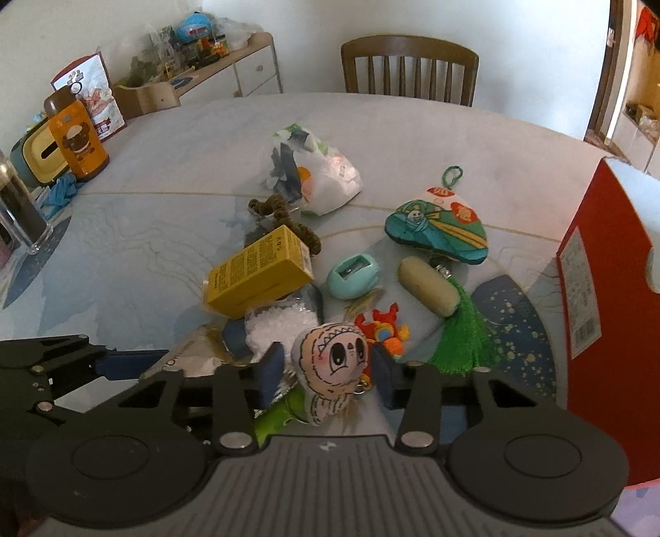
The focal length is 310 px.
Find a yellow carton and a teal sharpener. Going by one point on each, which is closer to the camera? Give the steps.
Yellow carton: at (258, 272), depth ≈ 19.0 cm
Teal sharpener: at (353, 276), depth ≈ 21.4 cm
Depths: 19.0 < 21.4
Closer to the camera: yellow carton
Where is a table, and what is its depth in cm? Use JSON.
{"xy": [144, 231], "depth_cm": 31.0}
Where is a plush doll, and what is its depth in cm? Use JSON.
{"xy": [333, 363], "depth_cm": 13.5}
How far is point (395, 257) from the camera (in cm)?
24.6
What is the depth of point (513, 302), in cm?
20.8
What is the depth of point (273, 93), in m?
1.052
